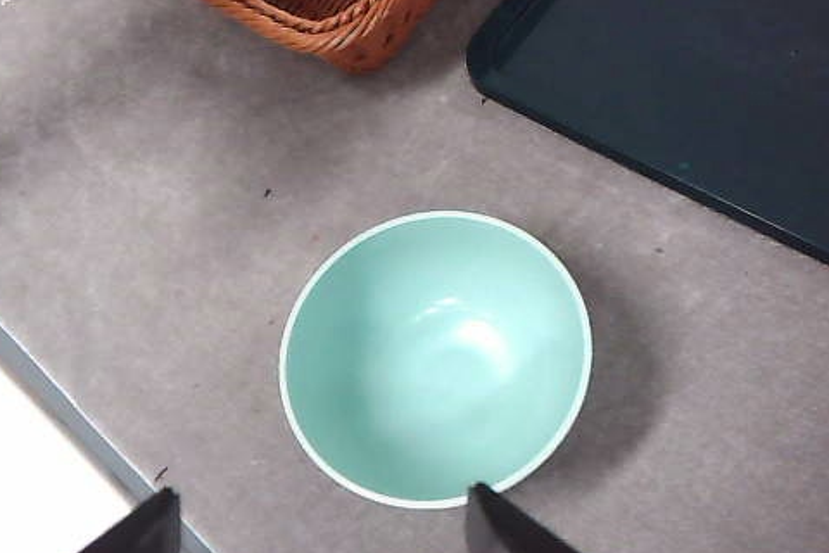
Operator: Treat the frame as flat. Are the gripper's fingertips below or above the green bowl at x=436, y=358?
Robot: Below
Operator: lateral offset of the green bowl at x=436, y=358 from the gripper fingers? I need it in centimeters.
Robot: Right 5.2 centimeters
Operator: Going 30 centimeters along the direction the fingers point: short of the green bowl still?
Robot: No
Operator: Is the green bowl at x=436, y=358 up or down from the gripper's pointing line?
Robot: Down
